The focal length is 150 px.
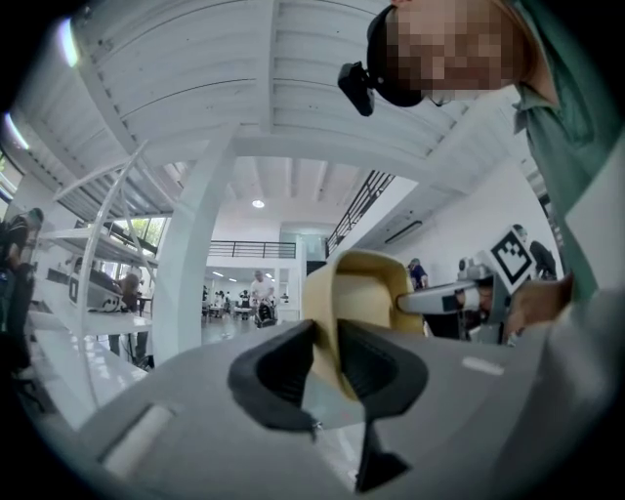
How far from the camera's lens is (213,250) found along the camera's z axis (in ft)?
17.548

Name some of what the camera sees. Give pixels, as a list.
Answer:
- wall (326, 323)

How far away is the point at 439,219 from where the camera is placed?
2.578 m

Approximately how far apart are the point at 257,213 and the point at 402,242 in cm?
579.2

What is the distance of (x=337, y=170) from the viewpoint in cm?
527.3

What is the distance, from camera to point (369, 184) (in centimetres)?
338.8

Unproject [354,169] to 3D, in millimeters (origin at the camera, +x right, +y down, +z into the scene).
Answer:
(1400, -3091, 5229)

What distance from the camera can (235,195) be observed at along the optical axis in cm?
588.0

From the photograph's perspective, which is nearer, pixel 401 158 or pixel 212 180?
pixel 212 180

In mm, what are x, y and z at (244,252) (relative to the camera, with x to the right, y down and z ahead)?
(-2980, 131, 5578)

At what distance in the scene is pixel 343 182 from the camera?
5.853 metres

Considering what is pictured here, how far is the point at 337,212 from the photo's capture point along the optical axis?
710.6cm

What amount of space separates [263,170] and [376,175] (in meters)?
4.091

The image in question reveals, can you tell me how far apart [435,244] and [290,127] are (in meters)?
3.387

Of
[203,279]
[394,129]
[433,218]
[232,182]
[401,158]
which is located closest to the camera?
[203,279]

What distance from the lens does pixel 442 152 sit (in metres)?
1.292

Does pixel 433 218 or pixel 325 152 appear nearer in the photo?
pixel 325 152

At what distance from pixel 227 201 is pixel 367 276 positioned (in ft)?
24.874
